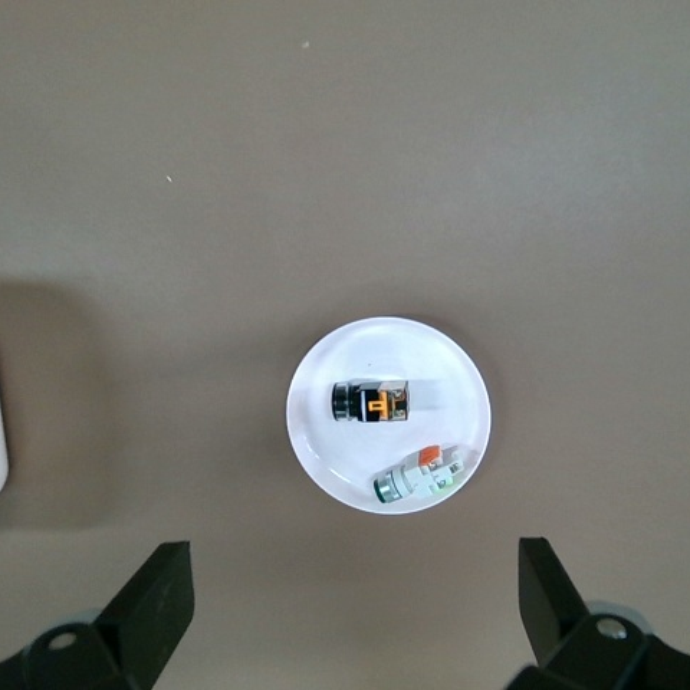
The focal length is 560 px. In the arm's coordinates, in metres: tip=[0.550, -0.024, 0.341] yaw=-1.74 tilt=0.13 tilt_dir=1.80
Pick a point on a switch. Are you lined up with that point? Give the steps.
Switch: at (371, 404)
Spot straight below the gripper: (421, 350)
Offset right in the image ≈ -0.041 m
Offset up in the image ≈ -0.043 m
Image right, in the arm's axes = (cos(yaw), sin(yaw)) = (cos(-1.74), sin(-1.74)) = (-0.168, -0.986)
Image up, in the arm's axes = (-sin(yaw), cos(yaw)) = (0.986, -0.168)
Move = offset right × image right + offset up × image up = -0.041 × (-0.168, -0.986) + (-0.043) × (0.986, -0.168) = (-0.036, 0.048) m
Goal = tip + move = (0.550, -0.024) + (-0.036, 0.048) = (0.514, 0.024) m
Length of the move = √((-0.036)² + 0.048²) = 0.060 m
Lined up (within 0.02 m)? 0.060 ≥ 0.02, so no
